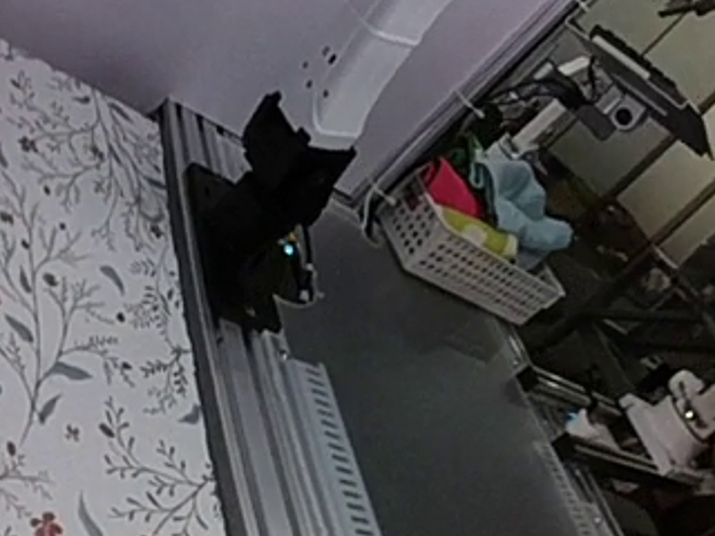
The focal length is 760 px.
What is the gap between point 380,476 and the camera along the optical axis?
23.71 inches

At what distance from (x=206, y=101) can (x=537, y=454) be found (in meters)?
0.55

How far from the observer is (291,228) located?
2.114 feet

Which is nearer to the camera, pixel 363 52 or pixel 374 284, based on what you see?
pixel 363 52

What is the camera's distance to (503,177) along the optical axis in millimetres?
1002

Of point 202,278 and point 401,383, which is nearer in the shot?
point 202,278

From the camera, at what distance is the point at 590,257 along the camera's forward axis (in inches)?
163.74

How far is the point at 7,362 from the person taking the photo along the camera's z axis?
1.366 ft

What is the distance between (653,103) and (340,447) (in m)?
0.55

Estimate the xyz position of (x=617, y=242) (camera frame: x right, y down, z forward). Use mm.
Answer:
(1493, -139, 4207)

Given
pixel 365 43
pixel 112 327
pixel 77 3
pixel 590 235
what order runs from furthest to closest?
1. pixel 590 235
2. pixel 77 3
3. pixel 365 43
4. pixel 112 327

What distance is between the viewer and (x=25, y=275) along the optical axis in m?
0.47

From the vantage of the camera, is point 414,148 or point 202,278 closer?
point 202,278

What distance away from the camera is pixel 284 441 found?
551 mm

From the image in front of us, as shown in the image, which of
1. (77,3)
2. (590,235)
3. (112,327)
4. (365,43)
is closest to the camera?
(112,327)

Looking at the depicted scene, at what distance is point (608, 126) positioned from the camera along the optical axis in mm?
996

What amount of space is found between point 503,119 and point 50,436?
72.8cm

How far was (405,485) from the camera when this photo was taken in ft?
2.03

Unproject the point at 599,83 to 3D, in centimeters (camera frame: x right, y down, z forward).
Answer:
(31.6, -23.9, 94.0)

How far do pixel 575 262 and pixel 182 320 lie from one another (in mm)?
3755

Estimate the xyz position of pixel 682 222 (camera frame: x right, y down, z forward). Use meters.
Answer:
(1.945, -0.260, 4.280)

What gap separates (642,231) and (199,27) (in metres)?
4.03

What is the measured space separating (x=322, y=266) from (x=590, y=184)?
383.3 centimetres
